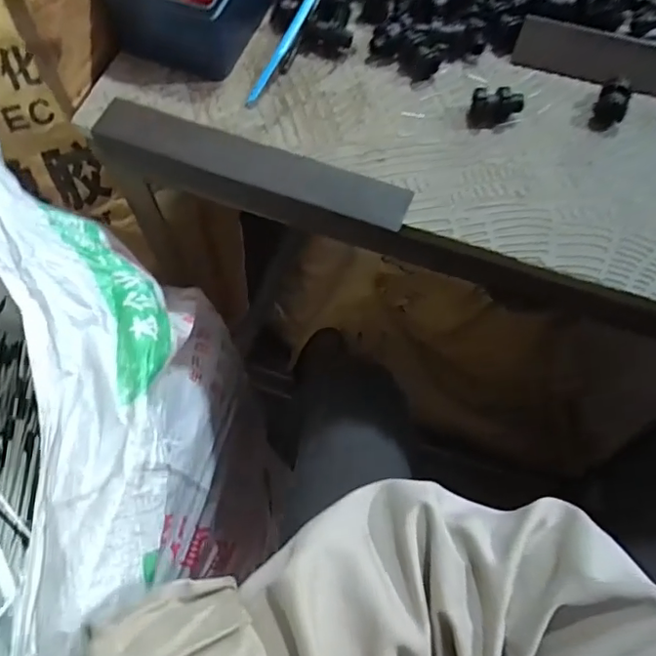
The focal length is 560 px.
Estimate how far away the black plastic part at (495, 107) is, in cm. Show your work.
Edges: (469, 106), (524, 106)
True size ≈ 4.1 cm
Apparent size = 524 - 469 = 55 px
Distance = focal length · true size / apparent size = 560 · 4.1 / 55 = 41.7 cm
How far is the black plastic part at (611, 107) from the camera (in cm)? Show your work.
Edges: (620, 78), (603, 130)
True size ≈ 4.2 cm
Apparent size = √((620 - 603)² + (130 - 78)²) = 55 px
Distance = focal length · true size / apparent size = 560 · 4.2 / 55 = 42.8 cm
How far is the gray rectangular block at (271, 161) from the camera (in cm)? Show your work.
Edges: (102, 114), (407, 211)
True size ≈ 23.2 cm
Apparent size = √((407 - 102)² + (211 - 114)²) = 320 px
Distance = focal length · true size / apparent size = 560 · 23.2 / 320 = 40.6 cm
